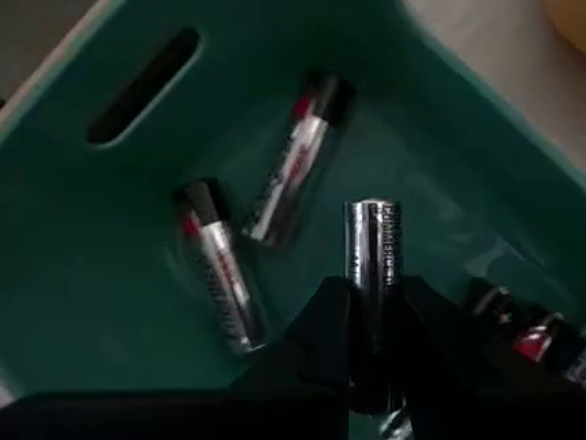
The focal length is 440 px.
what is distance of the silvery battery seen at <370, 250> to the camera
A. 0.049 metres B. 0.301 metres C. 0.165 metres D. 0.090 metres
D.
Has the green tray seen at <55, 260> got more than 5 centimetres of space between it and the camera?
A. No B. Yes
B.
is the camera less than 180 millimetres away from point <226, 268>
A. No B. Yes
B.
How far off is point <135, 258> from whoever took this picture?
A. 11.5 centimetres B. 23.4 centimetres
A.
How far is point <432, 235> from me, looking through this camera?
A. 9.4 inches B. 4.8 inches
B.
